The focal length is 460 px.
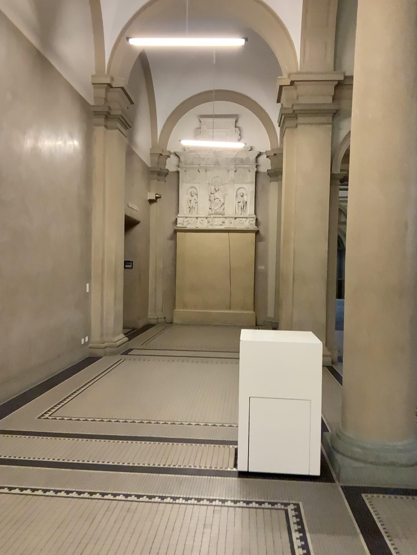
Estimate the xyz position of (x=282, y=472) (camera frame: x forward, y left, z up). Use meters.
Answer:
(3.37, -0.53, -1.44)

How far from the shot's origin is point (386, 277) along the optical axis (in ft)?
11.0

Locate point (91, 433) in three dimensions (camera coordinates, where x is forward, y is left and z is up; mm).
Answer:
(4129, 1055, -1411)

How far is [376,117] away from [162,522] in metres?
3.09

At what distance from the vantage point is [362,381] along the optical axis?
346 centimetres

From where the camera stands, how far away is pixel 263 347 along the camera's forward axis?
3.41m

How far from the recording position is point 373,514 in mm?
2867

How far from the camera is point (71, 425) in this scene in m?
4.32

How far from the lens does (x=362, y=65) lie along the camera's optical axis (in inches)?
136

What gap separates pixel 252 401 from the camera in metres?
3.40

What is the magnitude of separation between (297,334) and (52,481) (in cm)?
206

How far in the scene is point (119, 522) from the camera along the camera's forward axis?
273 centimetres

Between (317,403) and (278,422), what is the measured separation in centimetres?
32

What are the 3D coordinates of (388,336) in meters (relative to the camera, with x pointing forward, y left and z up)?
(3.36, -1.30, -0.44)

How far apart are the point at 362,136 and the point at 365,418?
2.11m

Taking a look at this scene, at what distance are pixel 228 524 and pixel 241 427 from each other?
0.78 meters

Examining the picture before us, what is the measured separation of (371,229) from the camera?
3.41 m
